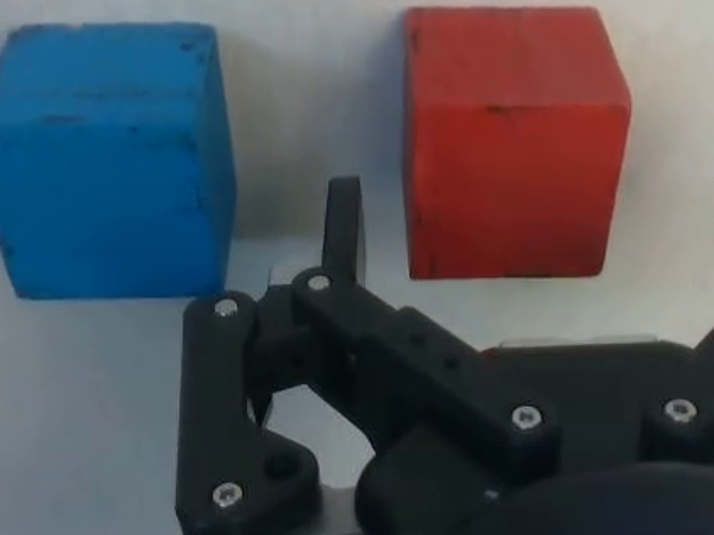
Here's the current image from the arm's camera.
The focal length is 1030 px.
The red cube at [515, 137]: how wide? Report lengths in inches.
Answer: 1.9 in
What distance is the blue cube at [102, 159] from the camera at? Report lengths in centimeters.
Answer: 22.7 cm
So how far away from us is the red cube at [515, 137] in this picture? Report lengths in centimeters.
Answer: 22.9 cm
